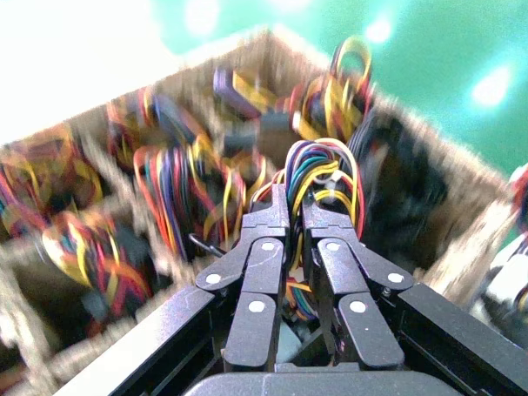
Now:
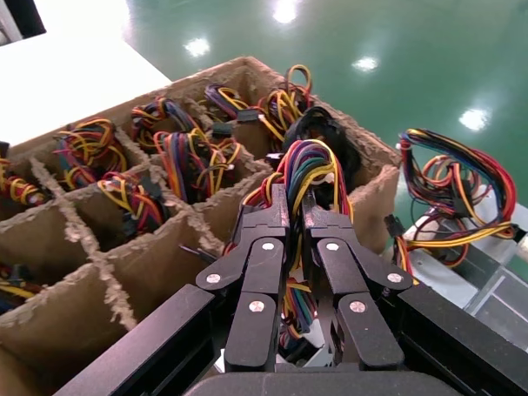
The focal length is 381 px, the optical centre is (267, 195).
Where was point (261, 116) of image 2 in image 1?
[296, 117]
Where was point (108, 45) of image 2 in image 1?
[95, 17]
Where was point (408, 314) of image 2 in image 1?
on the gripper
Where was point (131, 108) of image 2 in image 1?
[106, 112]
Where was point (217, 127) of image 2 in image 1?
[230, 138]
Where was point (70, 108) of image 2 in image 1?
[47, 96]
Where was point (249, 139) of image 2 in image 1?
[275, 152]
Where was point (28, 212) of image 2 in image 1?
out of view
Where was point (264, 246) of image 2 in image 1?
on the gripper
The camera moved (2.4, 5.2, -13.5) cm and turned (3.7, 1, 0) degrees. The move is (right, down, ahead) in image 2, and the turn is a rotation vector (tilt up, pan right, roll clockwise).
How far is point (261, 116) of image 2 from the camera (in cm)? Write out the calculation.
Same point in image 1: (296, 117)
Lens distortion: small
Without the rotation = (296, 117) rotated by (-3.7, -1, 0) degrees = (289, 142)
Disparity in x = 289 − 261 = 28 px
Pixels from centre = 289 − 267 = 22 px
Depth = (focal length × move right − pixels from centre × move ahead) / disparity = (381 × 2.4 − 22 × (-13.5)) / 28 = (914.4 − (-297)) / 28 = 1211.4 / 28 = 43.3 cm
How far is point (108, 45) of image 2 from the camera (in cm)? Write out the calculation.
Same point in image 1: (95, 17)
Lens distortion: small
Without the rotation = (95, 17) rotated by (-3.7, -1, 0) degrees = (92, 45)
Disparity in x = 92 − 108 = -16 px
Pixels from centre = 92 − 267 = -175 px
Depth = (focal length × move right − pixels from centre × move ahead) / disparity = (381 × 2.4 − (-175) × (-13.5)) / (-16) = (914.4 − 2362.5) / (-16) = -1448.1 / (-16) = 90.5 cm
